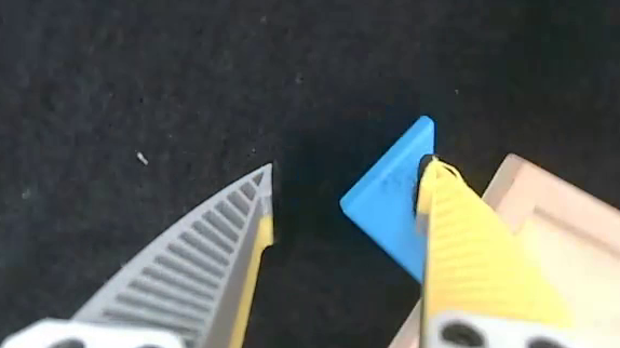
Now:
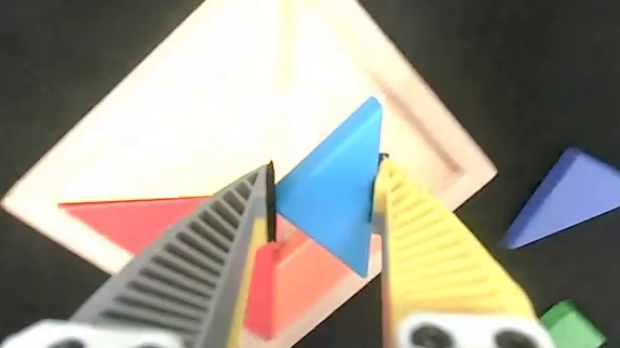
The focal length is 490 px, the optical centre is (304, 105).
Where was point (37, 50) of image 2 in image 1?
[322, 321]
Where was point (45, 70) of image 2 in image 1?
[333, 337]
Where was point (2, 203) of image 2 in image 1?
out of view
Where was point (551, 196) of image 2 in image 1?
out of view
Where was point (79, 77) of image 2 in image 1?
[364, 333]
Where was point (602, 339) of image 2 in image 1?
out of view
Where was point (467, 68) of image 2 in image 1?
out of view
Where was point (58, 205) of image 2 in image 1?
out of view
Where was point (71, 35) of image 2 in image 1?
[350, 296]
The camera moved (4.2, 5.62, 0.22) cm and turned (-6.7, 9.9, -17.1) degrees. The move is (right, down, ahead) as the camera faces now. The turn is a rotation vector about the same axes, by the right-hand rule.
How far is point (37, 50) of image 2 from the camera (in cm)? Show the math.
Match in image 1: (322, 321)
Lens distortion: small
With the camera's turn undone = (322, 321) rotated by (6.7, -9.9, 17.1) degrees = (184, 243)
Disparity in y = 243 - 50 = 193 px
Pixels from centre = 243 - 105 = 138 px
Depth = (focal length · move down - pixels from centre · move ahead) / disparity = (490 · 5.62 - 138 · 0.22) / 193 = (2753.8 - 30.36) / 193 = 2723.44 / 193 = 14.1 cm
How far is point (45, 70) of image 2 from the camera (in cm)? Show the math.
Match in image 1: (333, 337)
Lens distortion: small
With the camera's turn undone = (333, 337) rotated by (6.7, -9.9, 17.1) degrees = (190, 260)
Disparity in y = 260 - 70 = 190 px
Pixels from centre = 260 - 105 = 155 px
Depth = (focal length · move down - pixels from centre · move ahead) / disparity = (490 · 5.62 - 155 · 0.22) / 190 = (2753.8 - 34.1) / 190 = 2719.7 / 190 = 14.3 cm
